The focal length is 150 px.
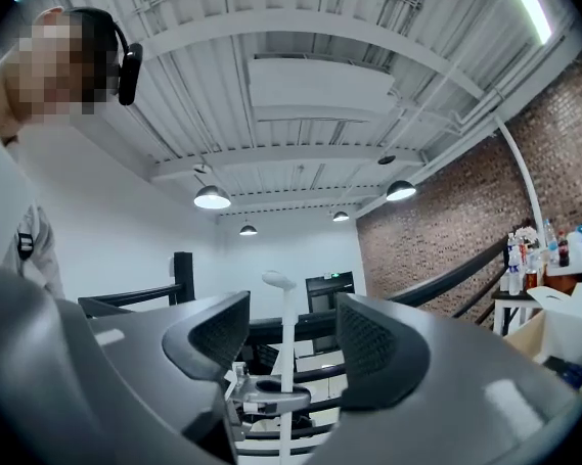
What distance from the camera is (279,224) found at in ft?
18.76

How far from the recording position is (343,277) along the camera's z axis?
227.80 inches

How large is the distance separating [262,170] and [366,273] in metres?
5.23

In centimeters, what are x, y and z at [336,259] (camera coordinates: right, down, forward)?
(169.1, 101.7, 570.9)

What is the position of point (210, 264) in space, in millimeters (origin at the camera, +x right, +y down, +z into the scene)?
(-2612, 1061, 4695)

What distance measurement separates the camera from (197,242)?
4.01 meters

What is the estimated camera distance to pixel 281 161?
91.78 inches

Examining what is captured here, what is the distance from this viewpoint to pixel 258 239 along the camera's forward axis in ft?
18.25

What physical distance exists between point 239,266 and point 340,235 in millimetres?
3899

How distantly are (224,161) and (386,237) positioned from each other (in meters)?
4.72

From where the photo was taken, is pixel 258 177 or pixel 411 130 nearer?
pixel 411 130

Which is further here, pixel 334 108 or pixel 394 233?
pixel 394 233

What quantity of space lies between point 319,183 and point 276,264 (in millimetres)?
3168

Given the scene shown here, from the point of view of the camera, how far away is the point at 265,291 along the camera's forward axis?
17.327ft

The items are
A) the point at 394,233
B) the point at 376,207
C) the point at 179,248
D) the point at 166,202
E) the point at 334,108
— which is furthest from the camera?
the point at 376,207

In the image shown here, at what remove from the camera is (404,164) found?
2.59 metres

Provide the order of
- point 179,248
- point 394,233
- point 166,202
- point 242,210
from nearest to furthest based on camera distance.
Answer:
1. point 166,202
2. point 179,248
3. point 394,233
4. point 242,210

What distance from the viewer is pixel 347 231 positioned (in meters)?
5.90

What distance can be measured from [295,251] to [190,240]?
341.5cm

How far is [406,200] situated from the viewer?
3352 millimetres

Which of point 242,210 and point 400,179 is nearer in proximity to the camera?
point 400,179

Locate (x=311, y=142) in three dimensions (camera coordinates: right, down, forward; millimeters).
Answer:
(346, -1506, 2330)

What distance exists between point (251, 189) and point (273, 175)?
89.8cm
